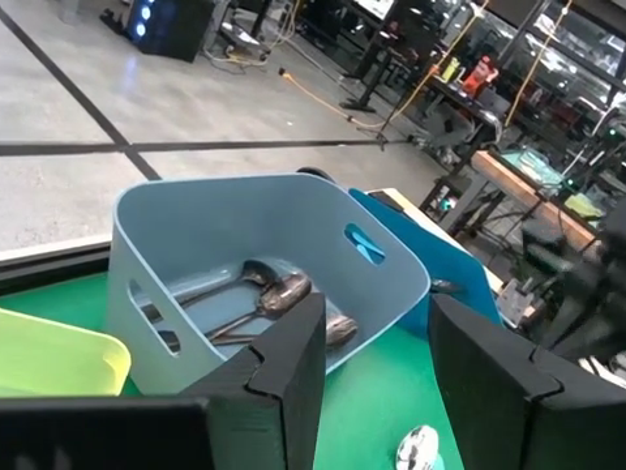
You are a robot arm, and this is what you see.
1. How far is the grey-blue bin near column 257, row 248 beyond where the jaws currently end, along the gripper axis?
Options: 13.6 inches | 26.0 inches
13.6 inches
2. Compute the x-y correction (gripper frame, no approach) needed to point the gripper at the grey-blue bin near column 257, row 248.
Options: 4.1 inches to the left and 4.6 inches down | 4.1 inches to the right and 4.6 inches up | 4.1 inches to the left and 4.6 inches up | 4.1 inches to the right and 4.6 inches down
4.1 inches to the left and 4.6 inches down
